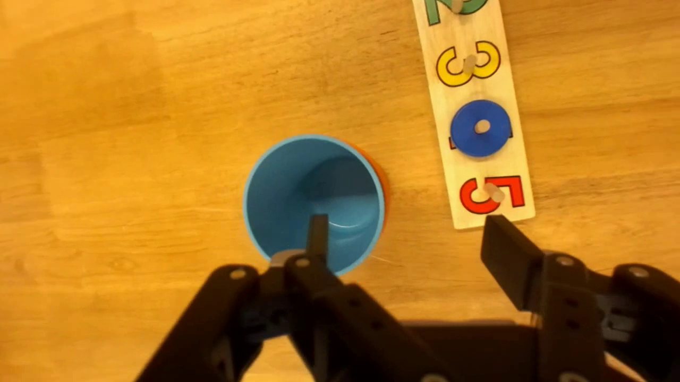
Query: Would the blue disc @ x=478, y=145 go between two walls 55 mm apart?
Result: Yes.
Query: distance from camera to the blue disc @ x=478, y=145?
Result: 0.261 m.
